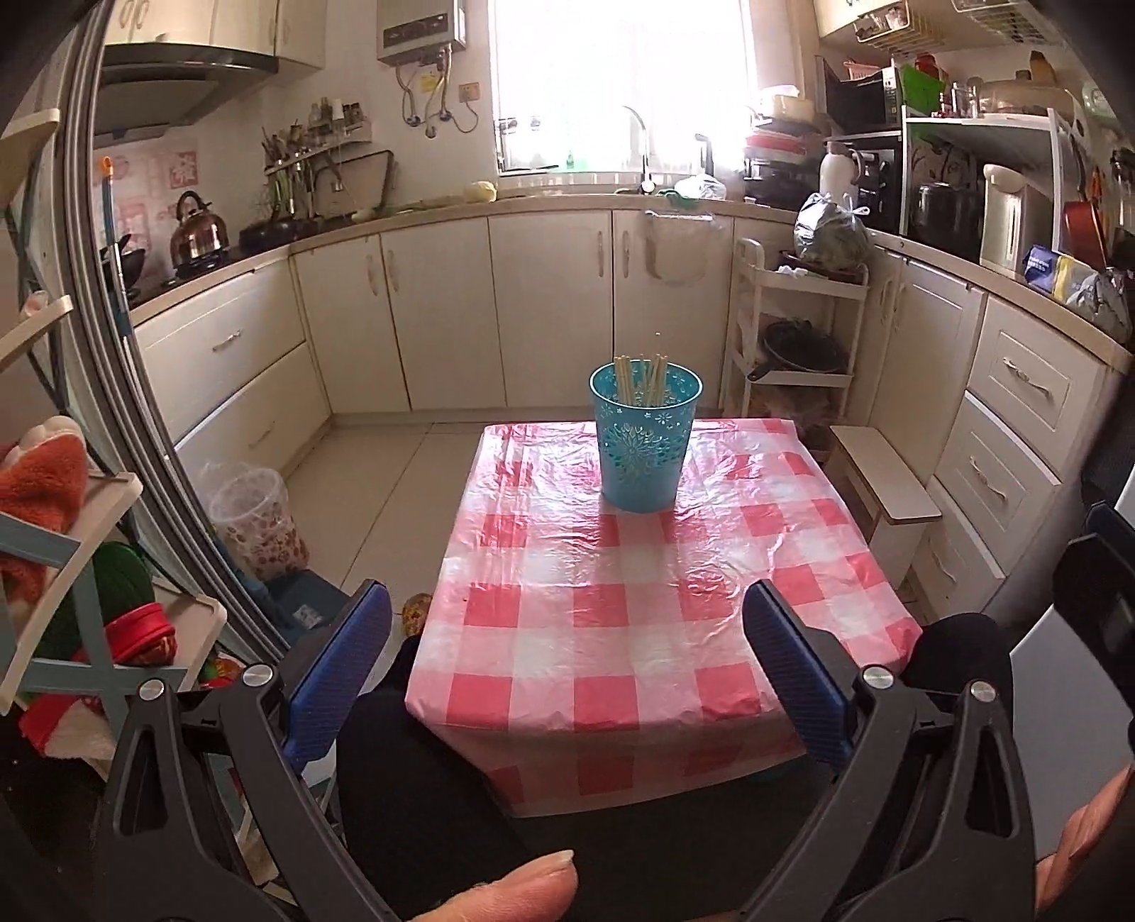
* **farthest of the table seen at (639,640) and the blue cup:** the blue cup
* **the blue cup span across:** 108 mm
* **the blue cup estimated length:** 200 mm
